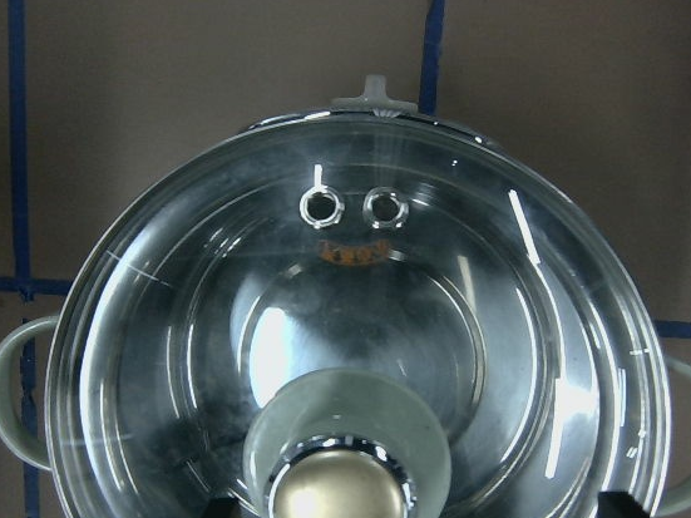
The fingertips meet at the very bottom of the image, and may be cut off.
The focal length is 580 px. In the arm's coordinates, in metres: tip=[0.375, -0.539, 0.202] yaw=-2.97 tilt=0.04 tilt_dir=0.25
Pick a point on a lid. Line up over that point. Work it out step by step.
Lid: pixel (381, 245)
Where the gripper would land: (414, 497)
Gap right in the picture ≈ -0.012 m
Gap up in the picture ≈ 0.071 m
Picture right, in the arm's axes = (cos(yaw), sin(yaw)) = (cos(-2.97), sin(-2.97)) = (-0.985, -0.171)
Picture up, in the arm's axes = (-sin(yaw), cos(yaw)) = (0.171, -0.985)
Move = gap right × picture right + gap up × picture up = -0.012 × (-0.985, -0.171) + 0.071 × (0.171, -0.985) = (0.024, -0.068) m
Target = tip + move = (0.375, -0.539) + (0.024, -0.068) = (0.399, -0.607) m
Distance to move = √(0.024² + (-0.068)²) = 0.072 m
Lined up already (within 0.02 m)? 0.072 ≥ 0.02, so no
